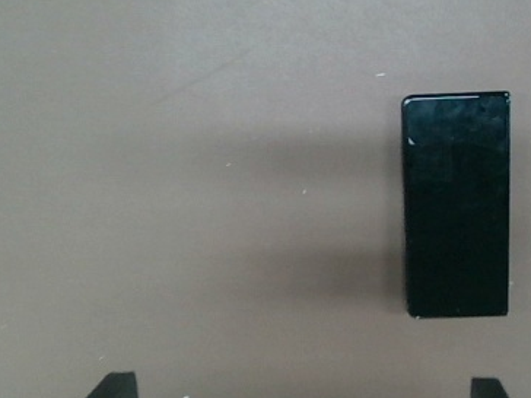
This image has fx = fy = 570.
the phone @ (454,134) fingertip range	24.3 cm
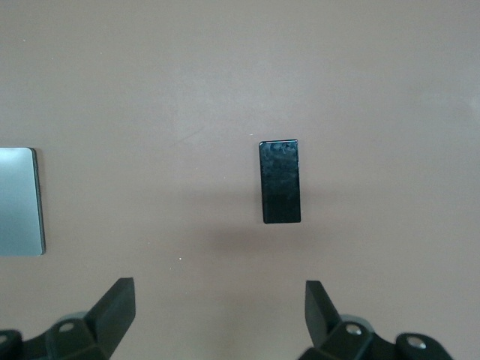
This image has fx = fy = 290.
the phone @ (279,154) fingertip range	39.6 cm
